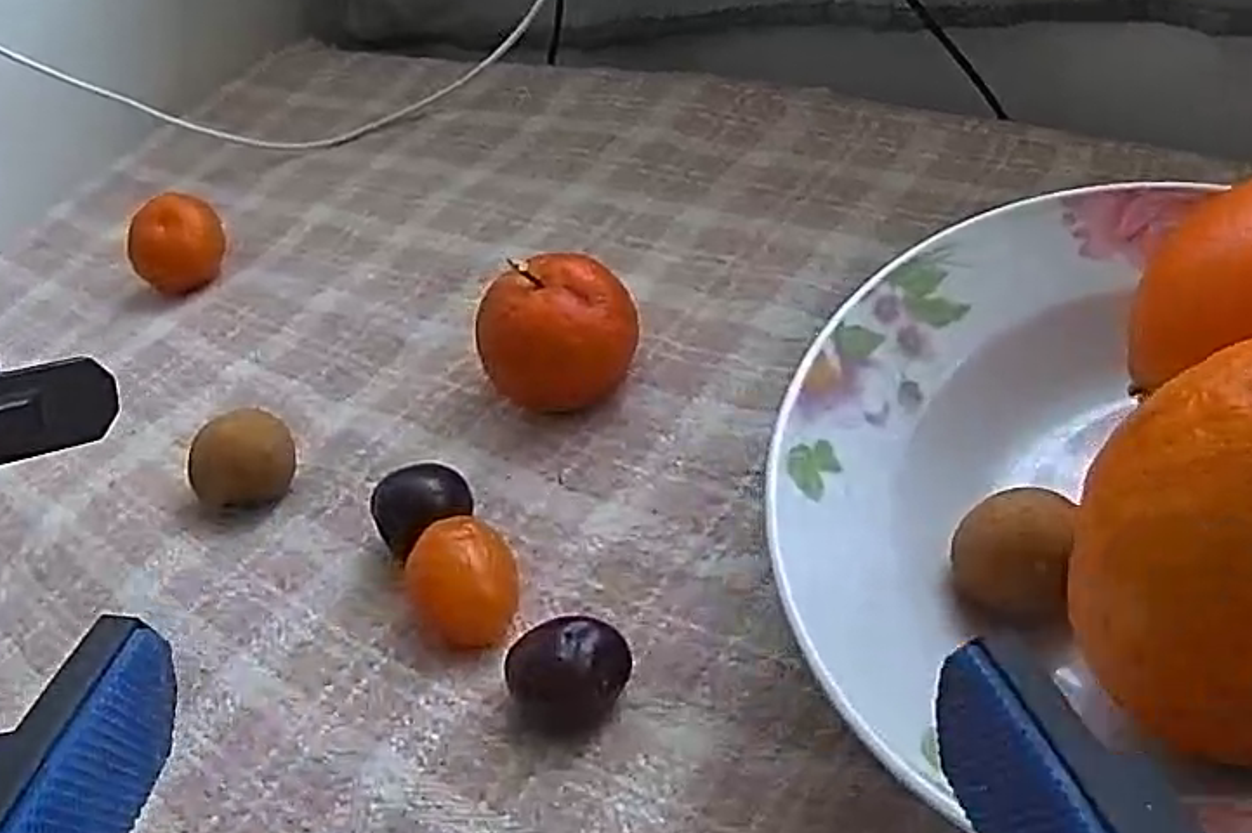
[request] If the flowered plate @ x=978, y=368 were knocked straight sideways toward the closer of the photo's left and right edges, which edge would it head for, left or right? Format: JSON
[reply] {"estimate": "right"}
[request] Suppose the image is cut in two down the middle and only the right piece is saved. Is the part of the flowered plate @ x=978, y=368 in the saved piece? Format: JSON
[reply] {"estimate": "yes"}
